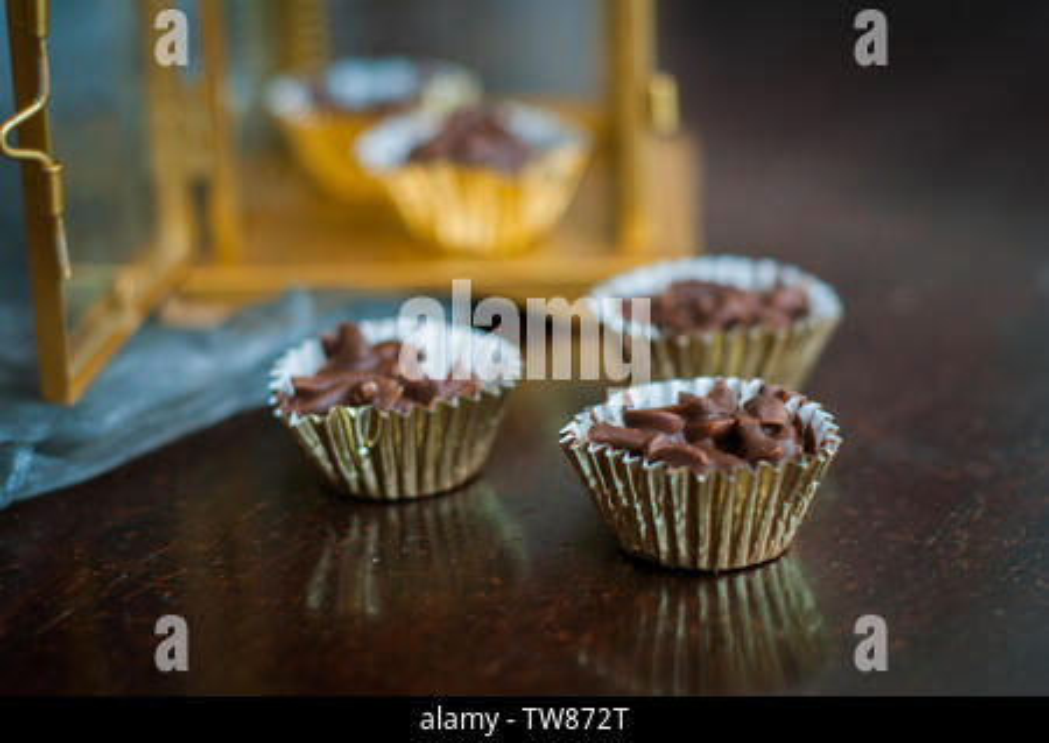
the pleated foil wrapper at (700, 499) est. width (centimeters)	3.8
length (the chocolate truffle at (712, 432)) (centimeters)	3.7
the pleated foil wrapper at (700, 499) depth (centimeters)	37.8
